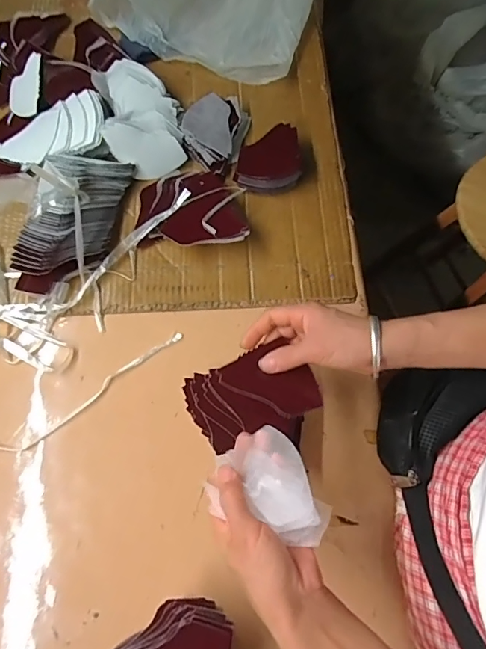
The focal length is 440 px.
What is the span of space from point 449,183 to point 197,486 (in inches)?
58.28

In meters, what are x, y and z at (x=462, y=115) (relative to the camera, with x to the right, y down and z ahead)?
(0.686, -0.653, 1.310)

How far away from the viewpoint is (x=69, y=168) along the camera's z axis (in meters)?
0.529

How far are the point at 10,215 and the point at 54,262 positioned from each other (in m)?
0.122

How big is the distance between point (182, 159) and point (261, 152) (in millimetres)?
110

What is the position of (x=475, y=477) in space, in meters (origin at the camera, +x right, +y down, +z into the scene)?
(0.190, 0.123, 0.368)

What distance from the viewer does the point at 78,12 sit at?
2.198ft

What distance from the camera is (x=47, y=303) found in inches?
20.88

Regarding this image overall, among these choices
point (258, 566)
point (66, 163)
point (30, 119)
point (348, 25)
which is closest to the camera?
point (258, 566)

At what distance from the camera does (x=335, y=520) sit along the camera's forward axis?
1.566 feet

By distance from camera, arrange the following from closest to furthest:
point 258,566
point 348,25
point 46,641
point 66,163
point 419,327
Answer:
point 258,566
point 419,327
point 46,641
point 66,163
point 348,25

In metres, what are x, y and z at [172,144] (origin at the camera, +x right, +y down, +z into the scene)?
(-0.096, -0.245, 0.578)

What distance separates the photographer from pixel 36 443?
498 millimetres

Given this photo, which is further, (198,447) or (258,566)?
(198,447)

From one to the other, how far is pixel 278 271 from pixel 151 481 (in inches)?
11.17

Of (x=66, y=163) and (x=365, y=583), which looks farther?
(x=66, y=163)

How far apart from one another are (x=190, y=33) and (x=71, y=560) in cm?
71.7

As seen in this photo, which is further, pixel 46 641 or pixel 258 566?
pixel 46 641

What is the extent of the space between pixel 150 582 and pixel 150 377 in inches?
8.01

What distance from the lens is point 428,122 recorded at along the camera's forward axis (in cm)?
140.5

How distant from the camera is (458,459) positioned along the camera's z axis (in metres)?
0.397

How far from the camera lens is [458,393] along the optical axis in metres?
0.429

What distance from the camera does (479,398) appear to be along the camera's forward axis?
42.9 cm
